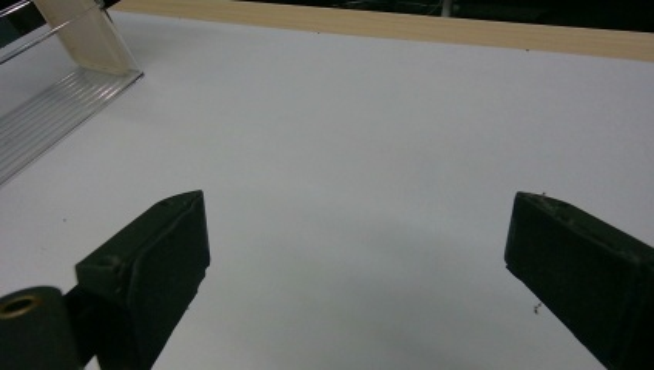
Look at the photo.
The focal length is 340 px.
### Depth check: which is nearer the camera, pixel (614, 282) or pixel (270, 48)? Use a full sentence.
In this photo, of pixel (614, 282) and pixel (270, 48), the one closer to the camera is pixel (614, 282).

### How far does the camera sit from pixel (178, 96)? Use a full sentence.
From the viewpoint of this photo, pixel (178, 96) is 317 mm away.

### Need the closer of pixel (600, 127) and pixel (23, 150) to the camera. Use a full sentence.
Measured from the camera, the closer of pixel (600, 127) and pixel (23, 150) is pixel (600, 127).

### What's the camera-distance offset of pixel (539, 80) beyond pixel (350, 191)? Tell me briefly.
Depth-wise, pixel (539, 80) exceeds pixel (350, 191) by 42 mm.

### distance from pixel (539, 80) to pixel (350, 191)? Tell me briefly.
The distance of pixel (539, 80) from pixel (350, 191) is about 180 mm.

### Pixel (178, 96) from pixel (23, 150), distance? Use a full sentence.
Measured point to point, pixel (178, 96) and pixel (23, 150) are 138 mm apart.

